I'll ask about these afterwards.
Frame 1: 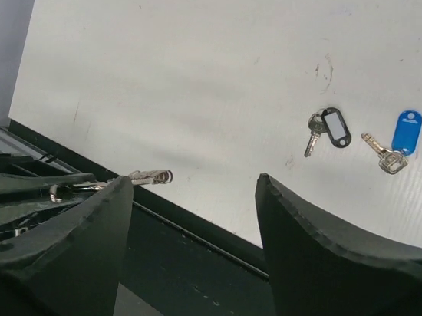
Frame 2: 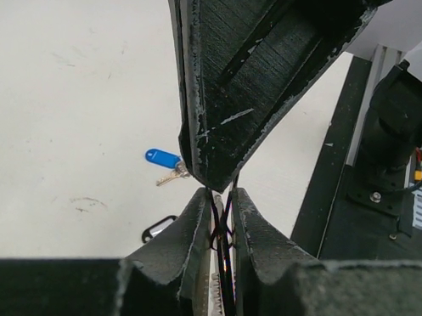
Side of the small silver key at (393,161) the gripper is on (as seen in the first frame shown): left
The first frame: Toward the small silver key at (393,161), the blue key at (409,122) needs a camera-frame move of 1.4 cm left, 4.0 cm down and 0.5 cm forward.
